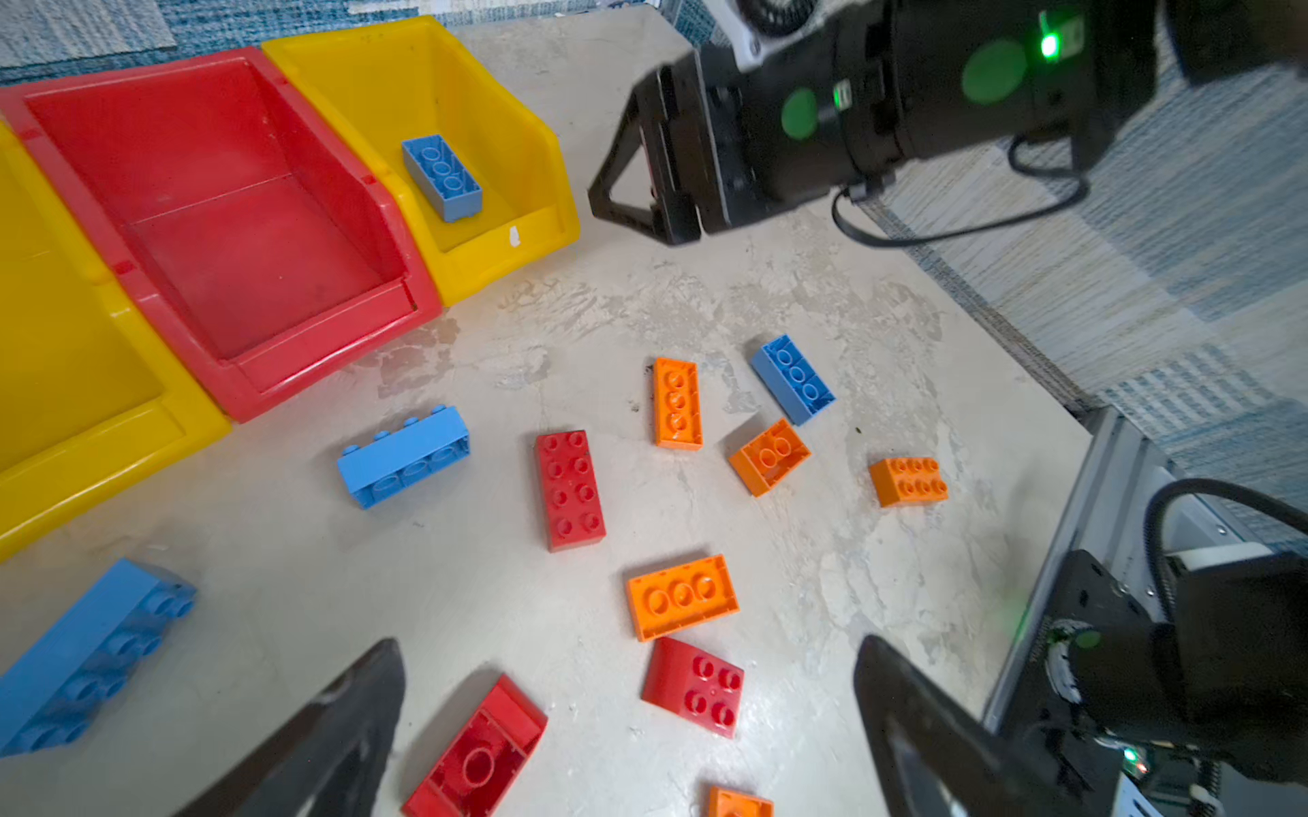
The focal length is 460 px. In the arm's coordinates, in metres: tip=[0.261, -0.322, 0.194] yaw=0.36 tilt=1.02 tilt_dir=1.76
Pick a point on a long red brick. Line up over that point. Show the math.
Long red brick: pixel (570, 489)
Spot straight below the gripper: (542, 670)
Offset right in the image ≈ 0.005 m
Offset up in the image ≈ 0.088 m
Image right, in the arm's axes = (cos(yaw), sin(yaw)) = (cos(0.36), sin(0.36)) = (0.936, 0.352)
Image up, in the arm's axes = (-sin(yaw), cos(yaw)) = (-0.352, 0.936)
Move = offset right × image right + offset up × image up = 0.005 × (0.936, 0.352) + 0.088 × (-0.352, 0.936) = (-0.026, 0.084) m
Target = tip + move = (0.261, -0.322) + (-0.026, 0.084) = (0.235, -0.238) m
Distance to move = √((-0.026)² + 0.084²) = 0.088 m
Lined up to begin with (within 0.02 m)? 0.088 ≥ 0.02, so no
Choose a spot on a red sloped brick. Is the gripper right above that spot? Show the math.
Red sloped brick: pixel (693, 685)
Spot straight below the gripper: (542, 670)
Offset right in the image ≈ 0.078 m
Offset up in the image ≈ -0.007 m
Image right, in the arm's axes = (cos(yaw), sin(yaw)) = (cos(0.36), sin(0.36)) = (0.936, 0.352)
Image up, in the arm's axes = (-sin(yaw), cos(yaw)) = (-0.352, 0.936)
Move = offset right × image right + offset up × image up = 0.078 × (0.936, 0.352) + (-0.007) × (-0.352, 0.936) = (0.075, 0.021) m
Target = tip + move = (0.261, -0.322) + (0.075, 0.021) = (0.336, -0.301) m
Distance to move = √(0.075² + 0.021²) = 0.078 m
Lined up (within 0.02 m)? 0.078 ≥ 0.02, so no
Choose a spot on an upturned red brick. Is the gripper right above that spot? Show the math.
Upturned red brick: pixel (475, 749)
Spot straight below the gripper: (542, 670)
Offset right in the image ≈ -0.029 m
Offset up in the image ≈ -0.030 m
Image right, in the arm's axes = (cos(yaw), sin(yaw)) = (cos(0.36), sin(0.36)) = (0.936, 0.352)
Image up, in the arm's axes = (-sin(yaw), cos(yaw)) = (-0.352, 0.936)
Move = offset right × image right + offset up × image up = -0.029 × (0.936, 0.352) + (-0.030) × (-0.352, 0.936) = (-0.017, -0.038) m
Target = tip + move = (0.261, -0.322) + (-0.017, -0.038) = (0.244, -0.360) m
Distance to move = √((-0.017)² + (-0.038)²) = 0.042 m
Lined up (within 0.02 m)? 0.042 ≥ 0.02, so no
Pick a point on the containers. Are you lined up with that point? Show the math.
Containers: pixel (233, 213)
Spot straight below the gripper: (542, 670)
Offset right in the image ≈ -0.226 m
Offset up in the image ≈ 0.244 m
Image right, in the arm's axes = (cos(yaw), sin(yaw)) = (cos(0.36), sin(0.36)) = (0.936, 0.352)
Image up, in the arm's axes = (-sin(yaw), cos(yaw)) = (-0.352, 0.936)
Move = offset right × image right + offset up × image up = -0.226 × (0.936, 0.352) + 0.244 × (-0.352, 0.936) = (-0.297, 0.149) m
Target = tip + move = (0.261, -0.322) + (-0.297, 0.149) = (-0.036, -0.173) m
Distance to move = √((-0.297)² + 0.149²) = 0.332 m
Lined up (within 0.02 m)? 0.332 ≥ 0.02, so no
